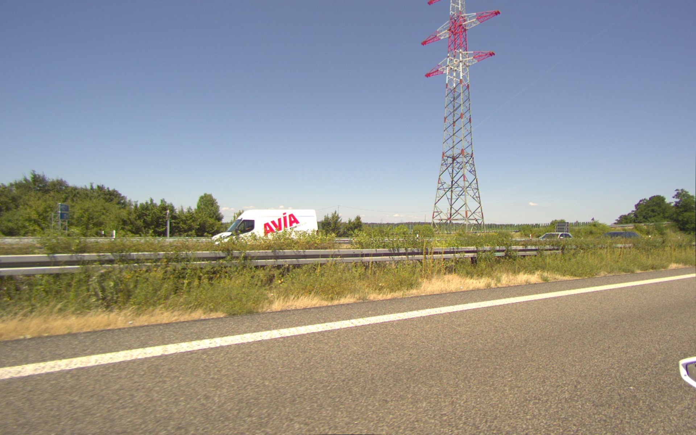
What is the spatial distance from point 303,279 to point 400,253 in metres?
3.28

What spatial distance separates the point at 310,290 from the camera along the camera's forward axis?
6852 mm

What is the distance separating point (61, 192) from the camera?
138 feet

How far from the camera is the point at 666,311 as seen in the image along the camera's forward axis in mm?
6207

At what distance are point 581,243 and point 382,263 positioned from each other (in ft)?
30.3

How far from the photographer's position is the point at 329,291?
22.5 ft

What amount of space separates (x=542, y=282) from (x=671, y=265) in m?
8.46

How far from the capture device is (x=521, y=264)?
35.9ft

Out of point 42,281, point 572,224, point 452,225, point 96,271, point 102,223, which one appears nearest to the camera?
point 96,271

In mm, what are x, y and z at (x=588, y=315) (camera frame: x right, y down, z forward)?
(3853, 1489, 5779)

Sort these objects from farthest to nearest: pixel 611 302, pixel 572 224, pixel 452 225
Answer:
pixel 572 224 → pixel 452 225 → pixel 611 302

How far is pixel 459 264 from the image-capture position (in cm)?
1033

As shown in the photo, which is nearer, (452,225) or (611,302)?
(611,302)

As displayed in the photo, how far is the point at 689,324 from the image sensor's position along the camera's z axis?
5397 mm

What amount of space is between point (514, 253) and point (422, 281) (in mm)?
5089

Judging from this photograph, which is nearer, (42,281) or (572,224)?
(42,281)

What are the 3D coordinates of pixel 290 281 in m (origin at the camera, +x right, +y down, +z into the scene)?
(-1.19, 1.17, 7.10)

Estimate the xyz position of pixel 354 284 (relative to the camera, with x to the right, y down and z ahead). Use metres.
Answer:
(0.09, 1.31, 7.56)

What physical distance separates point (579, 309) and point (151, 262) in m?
7.58

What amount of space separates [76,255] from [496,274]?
888 cm

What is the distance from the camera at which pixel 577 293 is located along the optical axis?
7.70 m

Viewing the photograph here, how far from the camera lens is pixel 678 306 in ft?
21.9

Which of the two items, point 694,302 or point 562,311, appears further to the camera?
point 694,302
